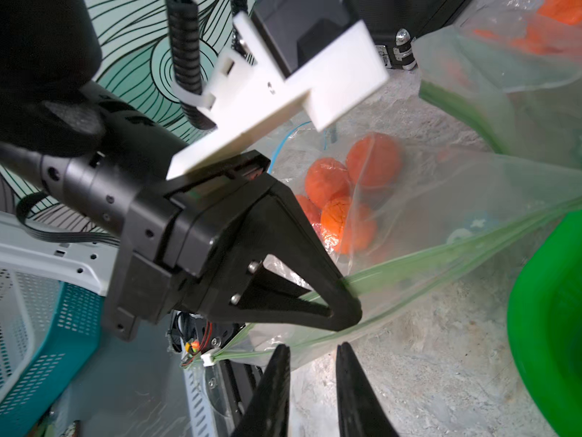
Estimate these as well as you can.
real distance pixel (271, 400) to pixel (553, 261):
19.4 centimetres
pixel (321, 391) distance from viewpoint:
27.6 centimetres
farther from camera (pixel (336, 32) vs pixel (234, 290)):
pixel (234, 290)
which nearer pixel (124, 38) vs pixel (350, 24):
pixel (350, 24)
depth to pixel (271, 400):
6.7 centimetres
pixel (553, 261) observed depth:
14.7 centimetres
